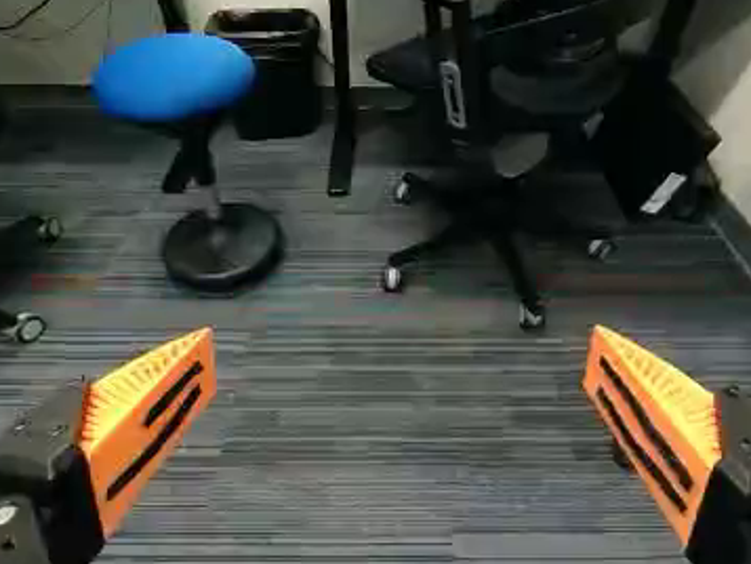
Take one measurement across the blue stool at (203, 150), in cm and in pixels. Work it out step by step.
True size ≈ 60.8 cm
Edges: (157, 37), (256, 279)
Apparent size = √((256 - 157)² + (279 - 37)²) = 261 px
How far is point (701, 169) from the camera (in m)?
1.526
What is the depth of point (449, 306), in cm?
129.4
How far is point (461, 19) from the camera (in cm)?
83.3
